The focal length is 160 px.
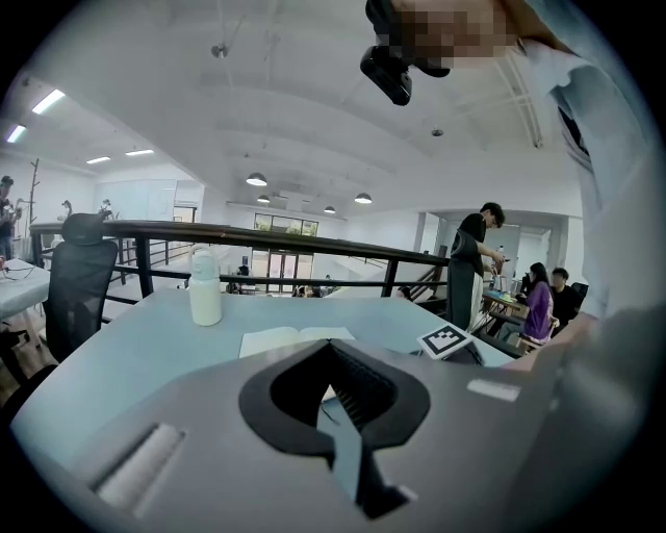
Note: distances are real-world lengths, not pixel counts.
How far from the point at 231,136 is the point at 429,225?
6261 millimetres

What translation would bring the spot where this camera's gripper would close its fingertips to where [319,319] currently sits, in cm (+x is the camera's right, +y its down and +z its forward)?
(-3.5, 14.0, 40.6)

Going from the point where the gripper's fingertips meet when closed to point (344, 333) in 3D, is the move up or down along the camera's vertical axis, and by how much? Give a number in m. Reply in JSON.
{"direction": "down", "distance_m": 0.158}

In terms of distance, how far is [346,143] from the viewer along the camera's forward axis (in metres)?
3.45

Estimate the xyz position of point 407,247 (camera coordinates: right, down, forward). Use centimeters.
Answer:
(244.8, -47.6, 449.8)

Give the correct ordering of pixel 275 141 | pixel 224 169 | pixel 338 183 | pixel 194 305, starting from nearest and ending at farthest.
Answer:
pixel 194 305
pixel 275 141
pixel 224 169
pixel 338 183

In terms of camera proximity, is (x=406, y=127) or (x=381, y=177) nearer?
(x=406, y=127)

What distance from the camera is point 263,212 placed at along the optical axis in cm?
589.1

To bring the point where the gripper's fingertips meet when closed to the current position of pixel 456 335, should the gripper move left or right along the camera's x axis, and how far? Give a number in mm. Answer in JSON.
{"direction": "right", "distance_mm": 172}

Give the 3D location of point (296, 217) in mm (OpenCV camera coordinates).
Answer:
(-1331, -1920, 6363)

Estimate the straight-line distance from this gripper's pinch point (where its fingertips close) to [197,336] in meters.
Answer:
0.40

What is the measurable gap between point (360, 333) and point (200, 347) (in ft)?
1.43

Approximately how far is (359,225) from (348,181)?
70.74 inches

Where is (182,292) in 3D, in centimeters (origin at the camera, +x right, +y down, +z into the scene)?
(-57.0, 11.6, 48.0)

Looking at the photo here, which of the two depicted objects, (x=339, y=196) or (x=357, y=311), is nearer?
(x=357, y=311)

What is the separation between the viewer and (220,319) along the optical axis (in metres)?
0.39

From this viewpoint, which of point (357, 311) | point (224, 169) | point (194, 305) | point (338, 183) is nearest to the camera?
point (194, 305)

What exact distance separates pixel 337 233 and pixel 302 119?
4.71 meters

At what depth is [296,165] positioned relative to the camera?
178.38 inches

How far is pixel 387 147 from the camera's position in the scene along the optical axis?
3341mm

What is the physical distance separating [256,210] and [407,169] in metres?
5.61

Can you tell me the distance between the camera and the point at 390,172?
175.67 inches

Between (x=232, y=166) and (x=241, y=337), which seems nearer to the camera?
(x=241, y=337)

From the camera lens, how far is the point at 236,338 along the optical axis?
33.7cm

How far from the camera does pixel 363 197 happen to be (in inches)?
170.37

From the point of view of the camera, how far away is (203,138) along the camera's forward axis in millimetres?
2380

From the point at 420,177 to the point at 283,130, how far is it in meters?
3.88
